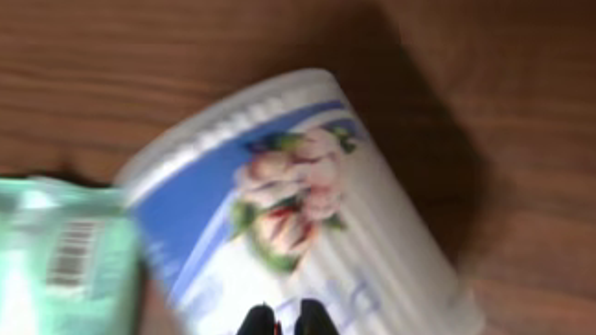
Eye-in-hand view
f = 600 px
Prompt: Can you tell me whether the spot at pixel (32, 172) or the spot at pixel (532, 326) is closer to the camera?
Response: The spot at pixel (532, 326) is closer.

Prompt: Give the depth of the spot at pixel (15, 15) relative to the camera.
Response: The camera is 24.6 cm from the spot at pixel (15, 15).

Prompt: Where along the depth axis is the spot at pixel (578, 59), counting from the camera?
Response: Roughly 19.9 cm.

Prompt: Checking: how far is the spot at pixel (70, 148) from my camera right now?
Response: 24.0 cm from the camera.

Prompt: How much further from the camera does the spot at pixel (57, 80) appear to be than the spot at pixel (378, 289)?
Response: Around 8.9 cm, I think.

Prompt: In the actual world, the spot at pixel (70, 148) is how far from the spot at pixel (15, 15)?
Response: Estimated: 6.3 cm.

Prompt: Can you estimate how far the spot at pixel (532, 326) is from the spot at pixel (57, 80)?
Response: The distance is about 20.1 cm.

